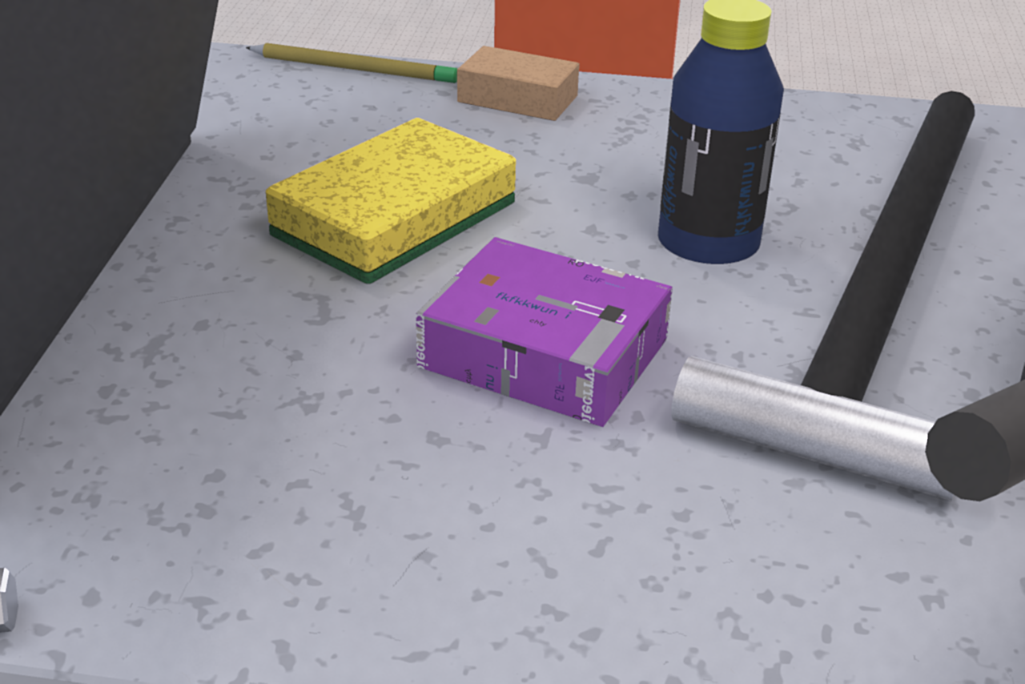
Q: the box seen at <544, 329>, width
Measure in inches. Format: JSON
A: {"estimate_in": 3.8}
Q: The bottle seen at <721, 138> to the sponge seen at <391, 199>, how far? Measure in inches. Format: JSON
A: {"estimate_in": 6.2}
Q: What is the maximum extent of the sponge seen at <391, 199>? Measure in inches. Format: JSON
A: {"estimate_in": 4.6}
Q: Kindly provide the distance between the pen seen at <356, 62> and the box seen at <544, 329>. Measure in inches. Format: JSON
A: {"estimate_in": 13.2}
